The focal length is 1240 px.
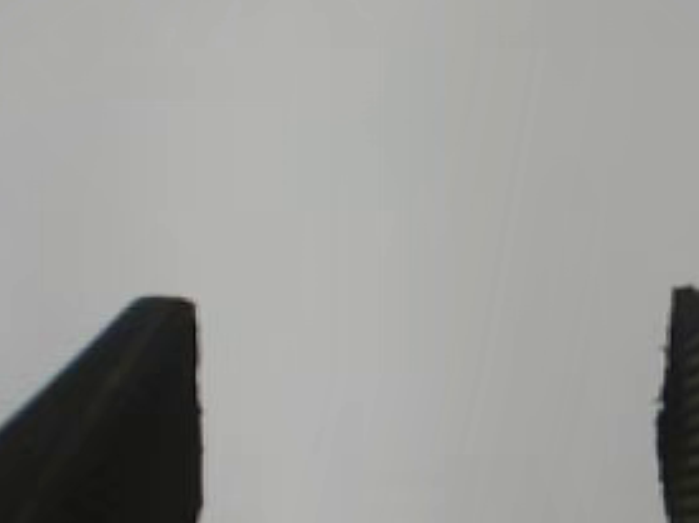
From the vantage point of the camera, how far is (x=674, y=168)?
0.41 m

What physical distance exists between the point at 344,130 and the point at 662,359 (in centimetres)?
13.2

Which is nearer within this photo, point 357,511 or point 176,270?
point 357,511

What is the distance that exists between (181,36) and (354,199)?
0.318 ft

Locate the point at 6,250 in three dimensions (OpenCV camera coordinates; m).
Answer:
(-0.108, -0.004, 0.410)

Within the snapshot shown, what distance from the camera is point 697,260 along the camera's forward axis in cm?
39.0

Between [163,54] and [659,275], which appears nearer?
[659,275]

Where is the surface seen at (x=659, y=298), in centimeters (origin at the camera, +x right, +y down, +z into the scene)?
(9.6, 1.2, 38.4)

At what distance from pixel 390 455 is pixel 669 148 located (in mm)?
142

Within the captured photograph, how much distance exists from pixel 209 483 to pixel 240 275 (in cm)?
6.7

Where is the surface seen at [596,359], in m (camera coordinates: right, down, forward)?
(0.074, 0.029, 0.375)

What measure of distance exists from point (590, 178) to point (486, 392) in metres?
0.09

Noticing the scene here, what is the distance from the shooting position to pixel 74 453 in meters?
0.09

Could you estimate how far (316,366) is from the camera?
380 millimetres

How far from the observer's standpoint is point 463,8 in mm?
452

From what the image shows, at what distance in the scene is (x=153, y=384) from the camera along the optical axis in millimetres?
103

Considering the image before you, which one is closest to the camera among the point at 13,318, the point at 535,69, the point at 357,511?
the point at 357,511

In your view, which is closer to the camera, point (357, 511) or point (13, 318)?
point (357, 511)

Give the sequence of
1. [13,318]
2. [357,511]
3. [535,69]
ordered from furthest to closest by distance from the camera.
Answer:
[535,69] > [13,318] > [357,511]

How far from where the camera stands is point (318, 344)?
0.38 metres

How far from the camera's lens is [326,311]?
390mm

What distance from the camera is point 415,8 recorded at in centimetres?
45.3

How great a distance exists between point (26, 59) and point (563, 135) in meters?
0.19
